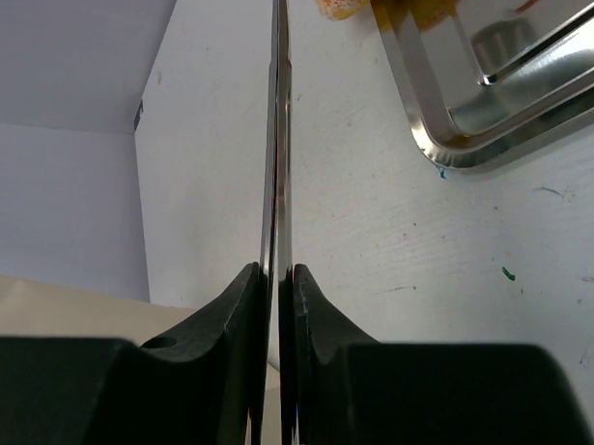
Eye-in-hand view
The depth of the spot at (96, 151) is 0.96 m.
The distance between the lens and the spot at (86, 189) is 0.92 m.
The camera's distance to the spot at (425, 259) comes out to 0.24 m.
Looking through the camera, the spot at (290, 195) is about 0.37 m away.
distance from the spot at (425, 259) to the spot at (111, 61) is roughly 0.78 m
